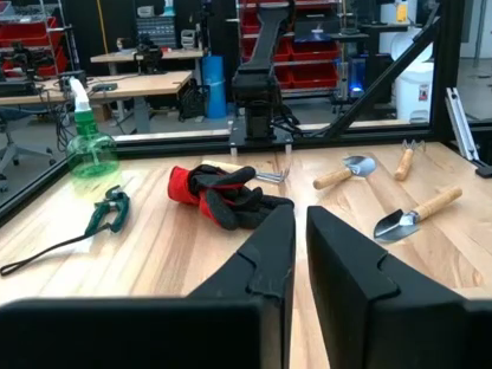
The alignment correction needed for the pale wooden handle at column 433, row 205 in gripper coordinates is 20 cm to the right and 16 cm down.
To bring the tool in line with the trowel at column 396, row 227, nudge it right.
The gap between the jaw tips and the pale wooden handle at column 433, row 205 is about 43 cm.
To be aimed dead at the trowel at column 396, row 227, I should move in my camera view down.
